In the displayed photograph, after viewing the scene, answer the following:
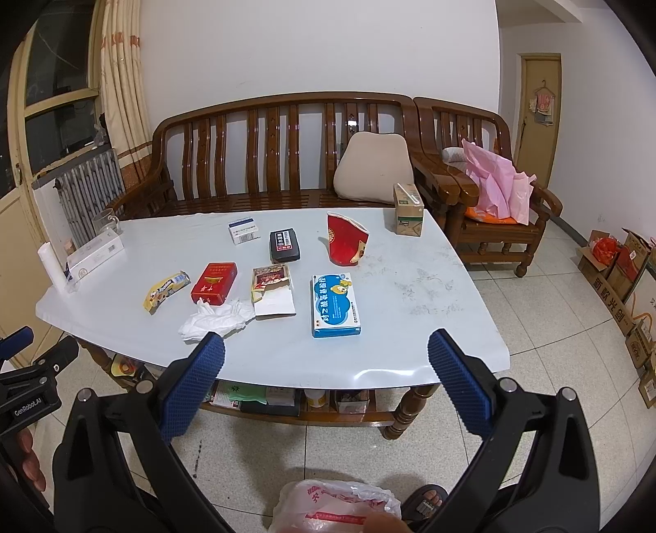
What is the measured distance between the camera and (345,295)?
0.363 meters

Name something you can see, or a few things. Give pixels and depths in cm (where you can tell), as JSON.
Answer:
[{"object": "white plastic bag", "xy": [336, 511]}, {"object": "drink carton", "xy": [408, 209], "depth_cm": 49.0}, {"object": "tissue", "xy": [217, 322], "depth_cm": 31.1}]

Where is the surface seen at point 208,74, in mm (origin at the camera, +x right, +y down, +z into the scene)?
(-753, -1187, 1115)

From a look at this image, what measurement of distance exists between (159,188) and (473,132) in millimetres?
2086

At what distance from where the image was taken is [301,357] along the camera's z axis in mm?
304

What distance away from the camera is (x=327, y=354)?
0.307 m

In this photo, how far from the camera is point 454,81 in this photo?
1.141 meters

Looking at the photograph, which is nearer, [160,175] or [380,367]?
[380,367]

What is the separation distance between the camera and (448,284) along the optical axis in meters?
0.403

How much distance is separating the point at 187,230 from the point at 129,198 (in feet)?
2.844

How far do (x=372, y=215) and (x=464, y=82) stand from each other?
4.570 ft

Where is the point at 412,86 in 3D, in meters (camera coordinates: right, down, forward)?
(0.509, -1.076, 1.197)

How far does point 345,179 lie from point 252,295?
1.019 metres

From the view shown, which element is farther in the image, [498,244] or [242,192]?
[242,192]

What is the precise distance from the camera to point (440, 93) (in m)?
1.207

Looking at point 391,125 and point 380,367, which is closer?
point 380,367

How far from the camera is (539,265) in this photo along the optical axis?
128.5 cm

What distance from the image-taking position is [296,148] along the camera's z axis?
1.346 m
